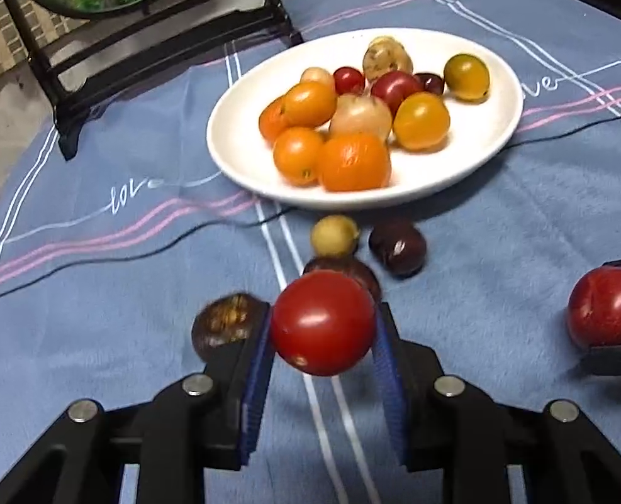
<question>Give an estimate of the distance between the spot at pixel [277, 14] and the spot at pixel [54, 359]. In cm, please.</question>
<answer>48</answer>
<question>please estimate depth for the spot at pixel [248, 269]
In cm, please.</question>
<answer>24</answer>
<question>I'd like the distance from the camera to the spot at pixel [420, 366]. In cm, please.</question>
<answer>9</answer>
<question>Of the spot at pixel [192, 98] and the spot at pixel [54, 359], which lies nearer to the camera?</question>
<answer>spot at pixel [54, 359]</answer>
